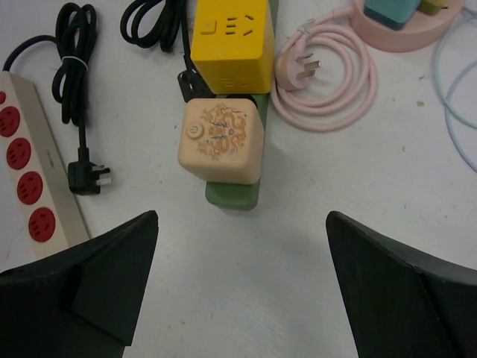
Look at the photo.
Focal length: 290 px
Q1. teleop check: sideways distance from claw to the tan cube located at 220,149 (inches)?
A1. The lateral offset of the tan cube located at 220,149 from the gripper fingertips is 0.6in left.

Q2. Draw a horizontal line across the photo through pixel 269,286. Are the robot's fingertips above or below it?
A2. The robot's fingertips appear above pixel 269,286 in the photo.

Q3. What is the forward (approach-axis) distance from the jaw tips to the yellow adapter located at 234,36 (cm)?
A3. In the pointing direction, the distance still to close between the jaws and the yellow adapter located at 234,36 is 15.3cm.

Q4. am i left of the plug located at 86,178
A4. nope

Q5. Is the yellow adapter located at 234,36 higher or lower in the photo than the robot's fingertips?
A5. In the photo, the yellow adapter located at 234,36 appears higher than the robot's fingertips.

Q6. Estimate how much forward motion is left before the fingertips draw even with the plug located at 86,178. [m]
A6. In the gripper's forward direction, the gap from the tips to the plug located at 86,178 measures 0.119m.

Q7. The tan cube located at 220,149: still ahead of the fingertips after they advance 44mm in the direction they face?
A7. yep

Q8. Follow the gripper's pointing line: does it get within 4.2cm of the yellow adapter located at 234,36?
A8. yep

